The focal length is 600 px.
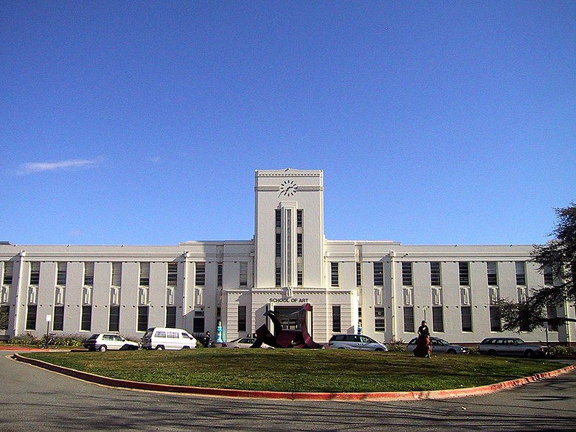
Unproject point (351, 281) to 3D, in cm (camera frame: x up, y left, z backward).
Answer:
(-595, -582, -5454)

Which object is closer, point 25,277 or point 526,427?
point 526,427

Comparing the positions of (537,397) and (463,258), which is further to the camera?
(463,258)

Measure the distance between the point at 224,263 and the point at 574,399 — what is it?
136ft

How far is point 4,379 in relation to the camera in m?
19.3

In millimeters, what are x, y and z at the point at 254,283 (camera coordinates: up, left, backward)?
(-6118, 3074, -54215)

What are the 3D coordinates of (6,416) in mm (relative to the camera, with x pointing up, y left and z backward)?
(-3986, 5592, -11860)

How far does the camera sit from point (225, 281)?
5502 centimetres

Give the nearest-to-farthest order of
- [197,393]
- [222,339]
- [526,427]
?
[526,427] < [197,393] < [222,339]

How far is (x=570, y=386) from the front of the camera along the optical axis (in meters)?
19.6

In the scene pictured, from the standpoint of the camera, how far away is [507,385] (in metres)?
18.8

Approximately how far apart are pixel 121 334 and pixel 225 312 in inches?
398

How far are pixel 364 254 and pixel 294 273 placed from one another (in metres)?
6.79

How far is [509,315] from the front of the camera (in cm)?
4536

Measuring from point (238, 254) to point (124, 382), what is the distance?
125 feet

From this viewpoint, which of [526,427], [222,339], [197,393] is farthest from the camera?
[222,339]

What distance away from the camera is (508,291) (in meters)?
54.1

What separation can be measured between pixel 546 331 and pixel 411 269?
1250cm

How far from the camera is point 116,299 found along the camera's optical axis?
182 feet

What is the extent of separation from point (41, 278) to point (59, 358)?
106ft

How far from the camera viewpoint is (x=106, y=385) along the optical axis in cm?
1779

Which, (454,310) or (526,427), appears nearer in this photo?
(526,427)

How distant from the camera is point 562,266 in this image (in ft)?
144
